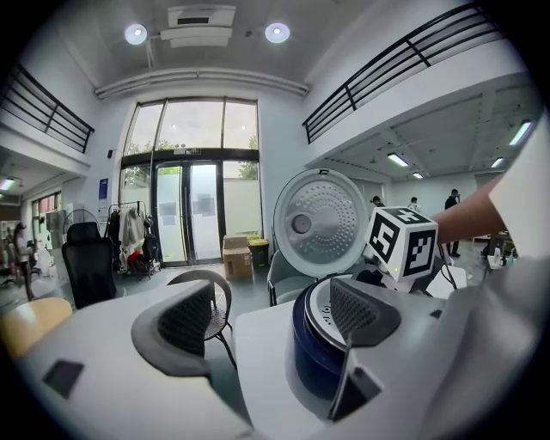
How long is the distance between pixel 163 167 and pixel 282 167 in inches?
134.77

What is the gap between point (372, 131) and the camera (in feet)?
6.381

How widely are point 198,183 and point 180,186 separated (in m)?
0.509

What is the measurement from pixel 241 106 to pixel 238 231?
4160 mm

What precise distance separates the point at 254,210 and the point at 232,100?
151.39 inches

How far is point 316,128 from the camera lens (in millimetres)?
3546

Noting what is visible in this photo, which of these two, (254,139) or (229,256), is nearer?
(229,256)

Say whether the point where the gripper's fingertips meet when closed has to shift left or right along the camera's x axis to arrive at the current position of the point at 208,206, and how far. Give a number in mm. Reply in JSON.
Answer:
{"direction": "left", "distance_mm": 1833}

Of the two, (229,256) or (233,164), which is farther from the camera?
(233,164)

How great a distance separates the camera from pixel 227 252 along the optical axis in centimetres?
272.0

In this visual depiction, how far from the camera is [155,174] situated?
2.802 meters

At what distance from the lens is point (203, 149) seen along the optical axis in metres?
3.188

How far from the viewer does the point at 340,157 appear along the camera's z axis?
4068 millimetres

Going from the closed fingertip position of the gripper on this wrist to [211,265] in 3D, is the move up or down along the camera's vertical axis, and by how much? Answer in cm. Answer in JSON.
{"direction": "down", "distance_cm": 126.3}

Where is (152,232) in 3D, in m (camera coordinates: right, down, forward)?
(-3.221, 0.392, 2.710)

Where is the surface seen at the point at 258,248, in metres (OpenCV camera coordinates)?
(-0.406, 0.762, 3.139)

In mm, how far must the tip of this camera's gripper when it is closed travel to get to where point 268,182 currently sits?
3686

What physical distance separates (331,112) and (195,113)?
402.4 cm

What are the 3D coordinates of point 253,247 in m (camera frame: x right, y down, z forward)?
(-0.528, 0.715, 3.112)

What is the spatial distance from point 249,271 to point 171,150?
3.836 meters

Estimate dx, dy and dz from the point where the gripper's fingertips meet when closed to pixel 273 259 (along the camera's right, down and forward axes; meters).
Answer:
(-0.020, 0.379, 1.190)

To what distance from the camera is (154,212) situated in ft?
9.243

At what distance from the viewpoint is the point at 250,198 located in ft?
12.429

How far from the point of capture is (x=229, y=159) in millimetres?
3481
